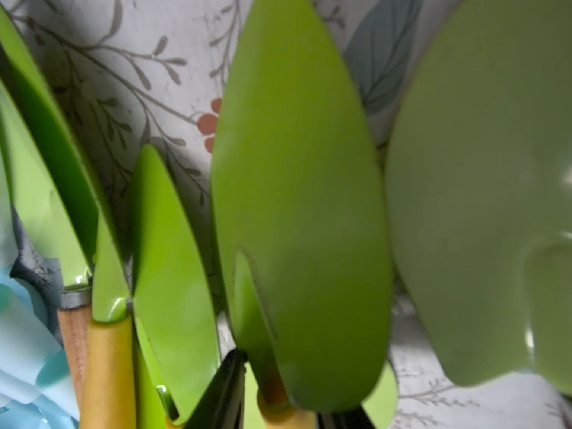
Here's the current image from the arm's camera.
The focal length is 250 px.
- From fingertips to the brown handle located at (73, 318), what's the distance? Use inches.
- about 4.0 in
